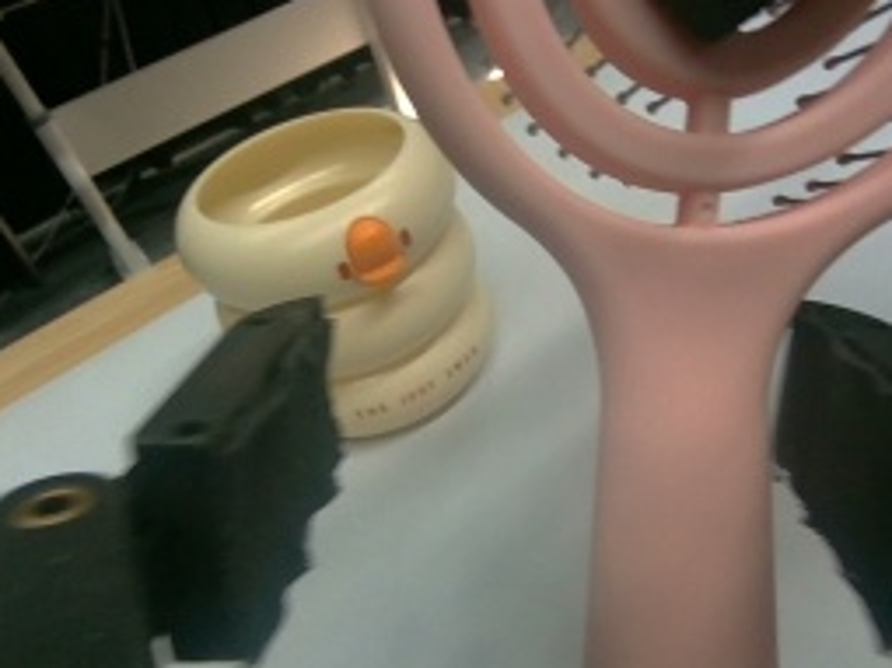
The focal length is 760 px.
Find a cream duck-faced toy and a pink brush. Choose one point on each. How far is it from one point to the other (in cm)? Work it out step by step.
Cream duck-faced toy: pixel (320, 215), depth ≈ 24.2 cm
Pink brush: pixel (690, 285), depth ≈ 8.8 cm
Offset in the image plane ≈ 8.3 cm
Depth offset = 24.2 - 8.8 = 15.4 cm
Distance = √(offset in the image plane² + depth offset²) = √(8.3² + 15.4²) = 17.5 cm
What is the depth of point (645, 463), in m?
0.090
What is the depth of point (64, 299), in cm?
166.3
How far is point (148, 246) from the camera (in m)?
1.777
